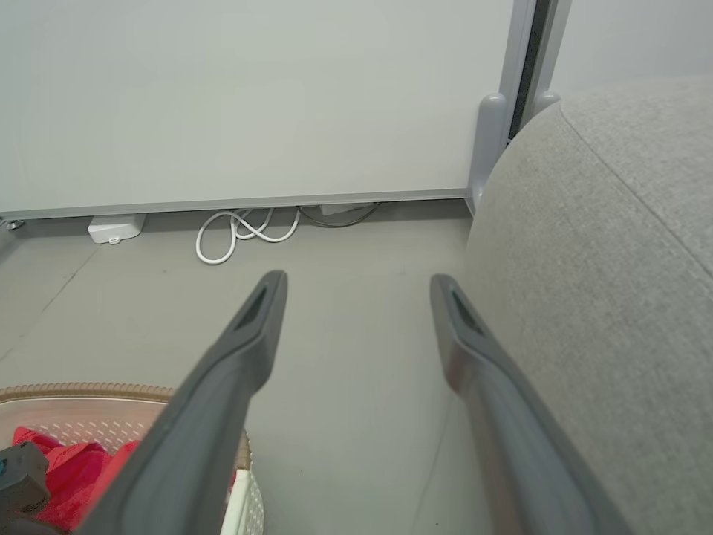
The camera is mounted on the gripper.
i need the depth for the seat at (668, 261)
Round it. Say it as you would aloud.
six inches

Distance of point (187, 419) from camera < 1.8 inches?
no

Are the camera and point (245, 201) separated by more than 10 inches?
yes

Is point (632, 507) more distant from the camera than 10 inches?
no

